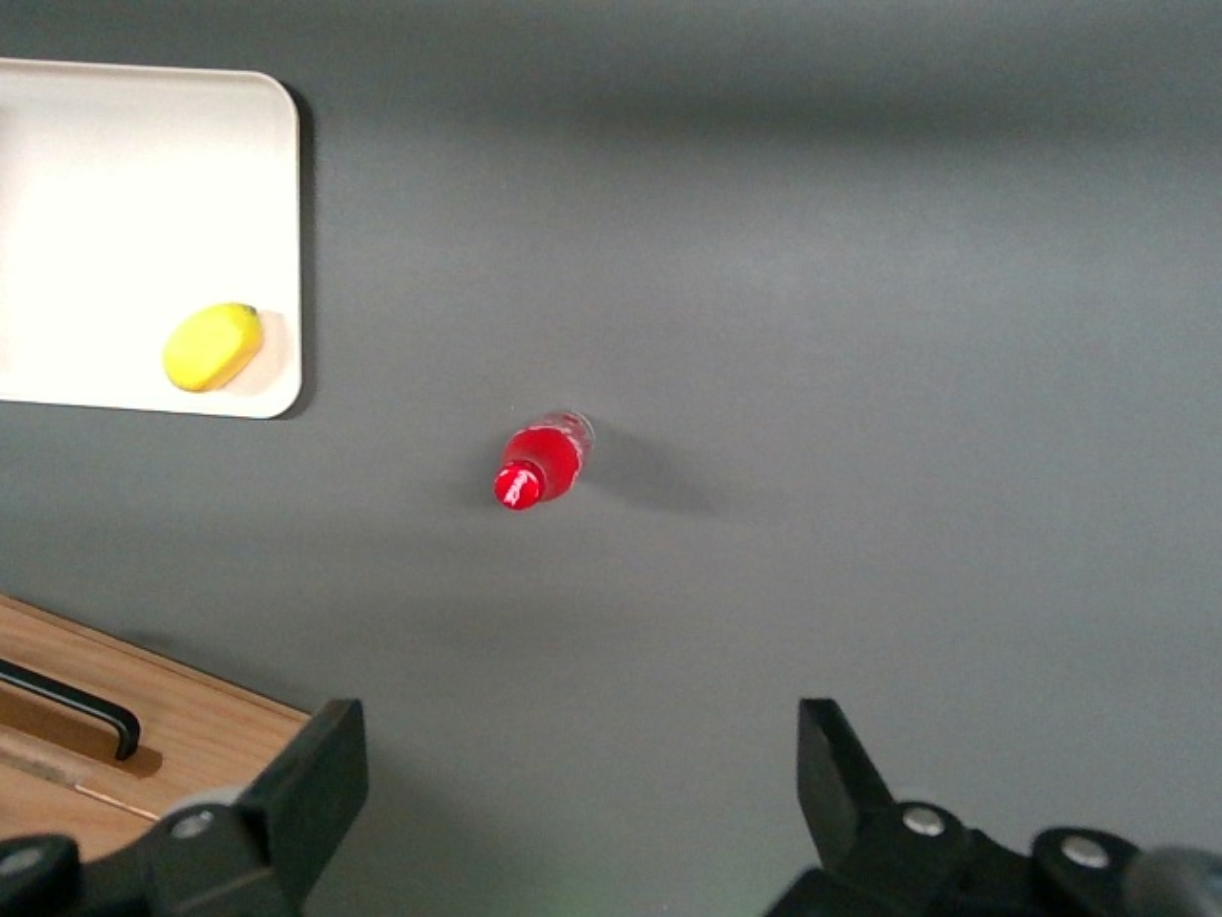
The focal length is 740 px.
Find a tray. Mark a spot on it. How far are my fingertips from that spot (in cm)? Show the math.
Where the fingertips would meet: pixel (573, 712), depth ≈ 15.5 cm
Tray: pixel (149, 209), depth ≈ 58.1 cm
Ahead = object depth - fingertip depth = 58.1 - 15.5 = 42.6 cm
Right of the fingertips ≈ -36.5 cm
Down from the fingertips ≈ -25.3 cm
Total distance = √(ahead² + right² + down²) = √(42.6² + (-36.5)² + (-25.3)²) = 61.5 cm
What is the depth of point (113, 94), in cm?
56.8
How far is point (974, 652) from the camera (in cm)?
61.6
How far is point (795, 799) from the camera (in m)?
0.644
